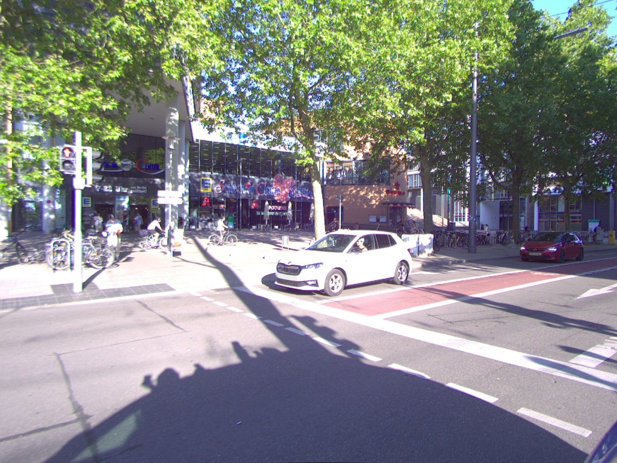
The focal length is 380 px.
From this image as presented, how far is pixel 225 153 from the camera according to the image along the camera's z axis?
1728 inches

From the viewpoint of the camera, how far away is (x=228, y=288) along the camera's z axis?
32.2 ft

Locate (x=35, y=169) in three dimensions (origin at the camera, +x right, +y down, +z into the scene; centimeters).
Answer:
(-734, -161, 1059)

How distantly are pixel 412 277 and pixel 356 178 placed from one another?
131 ft

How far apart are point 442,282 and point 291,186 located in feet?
131

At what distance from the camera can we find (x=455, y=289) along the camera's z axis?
29.8 ft

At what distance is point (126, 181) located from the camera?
112 ft

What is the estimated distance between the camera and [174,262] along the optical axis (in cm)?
1471

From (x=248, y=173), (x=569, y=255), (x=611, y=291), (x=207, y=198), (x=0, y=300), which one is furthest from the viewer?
(x=248, y=173)

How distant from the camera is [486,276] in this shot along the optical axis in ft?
38.0

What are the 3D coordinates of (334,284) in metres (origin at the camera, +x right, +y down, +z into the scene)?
(0.62, 1.18, 8.79)

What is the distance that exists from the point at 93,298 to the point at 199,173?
35472mm

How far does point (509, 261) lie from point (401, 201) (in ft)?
111

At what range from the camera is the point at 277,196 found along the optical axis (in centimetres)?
4794

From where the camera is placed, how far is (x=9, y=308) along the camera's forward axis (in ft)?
24.5

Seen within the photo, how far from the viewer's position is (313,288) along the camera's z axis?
8.55 metres

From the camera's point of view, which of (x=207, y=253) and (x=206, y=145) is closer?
(x=207, y=253)

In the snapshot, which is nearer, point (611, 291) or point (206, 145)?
point (611, 291)

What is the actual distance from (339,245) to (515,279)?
512 cm

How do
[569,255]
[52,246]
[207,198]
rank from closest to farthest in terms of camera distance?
[52,246]
[569,255]
[207,198]

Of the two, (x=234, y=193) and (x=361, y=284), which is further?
(x=234, y=193)

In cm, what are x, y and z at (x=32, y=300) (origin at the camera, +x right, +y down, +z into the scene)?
(-566, 136, 813)

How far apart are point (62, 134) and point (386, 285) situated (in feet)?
33.2
